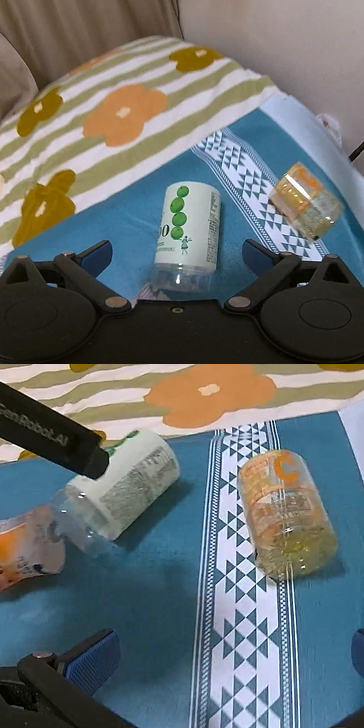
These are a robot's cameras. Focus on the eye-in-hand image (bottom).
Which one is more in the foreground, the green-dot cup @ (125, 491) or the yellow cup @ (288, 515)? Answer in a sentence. Comparing how far the green-dot cup @ (125, 491) and the yellow cup @ (288, 515) are from the camera, the nearer is the yellow cup.
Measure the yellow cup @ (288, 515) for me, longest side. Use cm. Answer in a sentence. The estimated length of the yellow cup @ (288, 515) is 9.5 cm.
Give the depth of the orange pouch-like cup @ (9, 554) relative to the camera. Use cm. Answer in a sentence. The orange pouch-like cup @ (9, 554) is at a depth of 24.4 cm.
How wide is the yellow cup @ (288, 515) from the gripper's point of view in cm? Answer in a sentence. A grasp on the yellow cup @ (288, 515) requires a jaw opening of about 5.4 cm.
